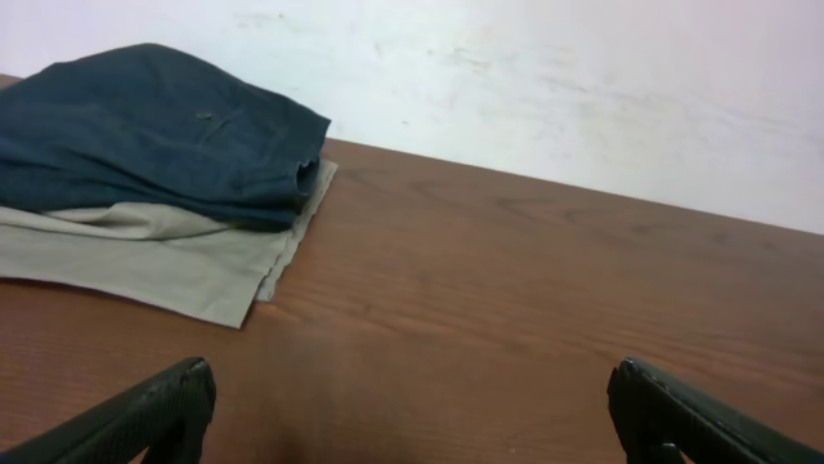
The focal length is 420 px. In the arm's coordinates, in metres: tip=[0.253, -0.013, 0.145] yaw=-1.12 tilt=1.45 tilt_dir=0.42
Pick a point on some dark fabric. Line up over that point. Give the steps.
Dark fabric: pixel (133, 126)
Where the gripper would land: below the image
Offset right in the image ~ -0.209 m
Offset up in the image ~ 0.257 m
Image right, in the arm's axes = (cos(yaw), sin(yaw)) = (cos(-1.12), sin(-1.12)) = (0.436, -0.900)
Image up, in the arm's axes = (-sin(yaw), cos(yaw)) = (0.900, 0.436)
Move = offset right * image right + offset up * image up = -0.209 * (0.436, -0.900) + 0.257 * (0.900, 0.436) = (0.140, 0.300) m
New position = tip + move = (0.253, -0.013) + (0.140, 0.300) = (0.393, 0.287) m
Length of the move = sqrt(0.140**2 + 0.300**2) = 0.331 m
Lined up already (within 0.02 m)? 0.331 >= 0.02, so no
